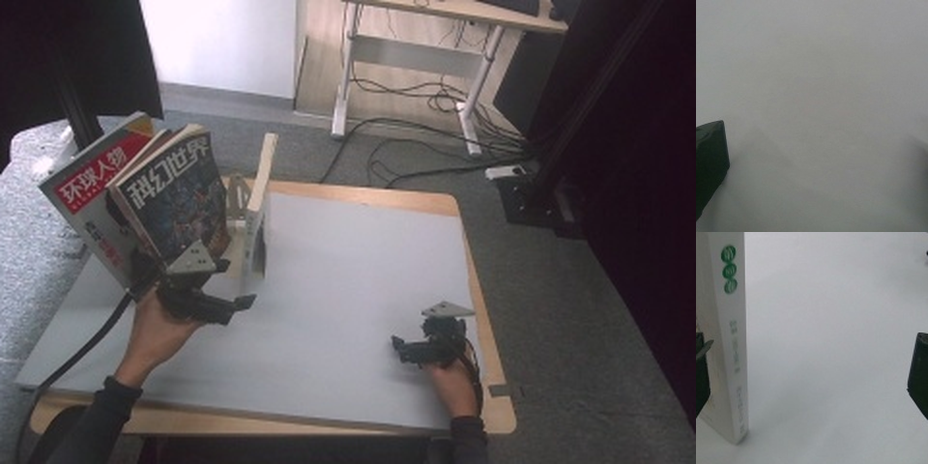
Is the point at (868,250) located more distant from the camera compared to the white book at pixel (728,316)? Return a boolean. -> true
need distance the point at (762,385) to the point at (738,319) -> About 12 centimetres apart.
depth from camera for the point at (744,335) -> Maybe 14 centimetres.
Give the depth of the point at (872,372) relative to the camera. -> Looks like 27 centimetres.
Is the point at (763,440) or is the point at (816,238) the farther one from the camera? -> That's the point at (816,238).
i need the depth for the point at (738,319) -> The camera is 13 centimetres from the point at (738,319).
